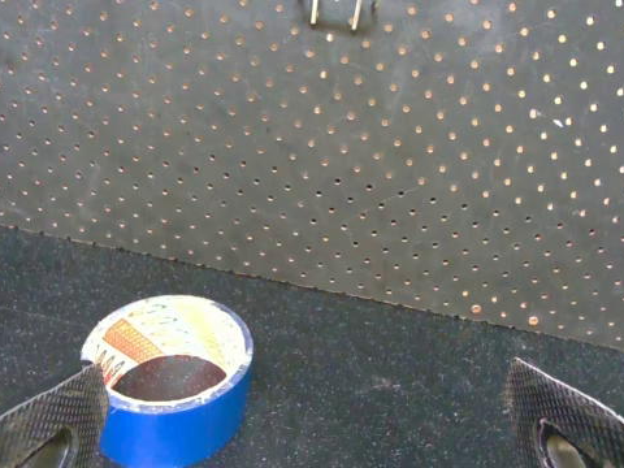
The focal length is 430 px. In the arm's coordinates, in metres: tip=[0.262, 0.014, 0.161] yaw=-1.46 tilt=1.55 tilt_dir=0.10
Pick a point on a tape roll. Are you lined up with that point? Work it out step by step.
Tape roll: pixel (168, 433)
Where the gripper would land if lowered straight down: below the image
Offset right in the image ≈ -0.050 m
Offset up in the image ≈ 0.065 m
Image right, in the arm's axes = (cos(yaw), sin(yaw)) = (cos(-1.46), sin(-1.46)) = (0.111, -0.994)
Image up, in the arm's axes = (-sin(yaw), cos(yaw)) = (0.994, 0.111)
Move = offset right × image right + offset up × image up = -0.050 × (0.111, -0.994) + 0.065 × (0.994, 0.111) = (0.059, 0.057) m
Goal = tip + move = (0.262, 0.014) + (0.059, 0.057) = (0.321, 0.071) m
Distance to move = √(0.059² + 0.057²) = 0.082 m
Lined up (within 0.02 m)? 0.082 ≥ 0.02, so no
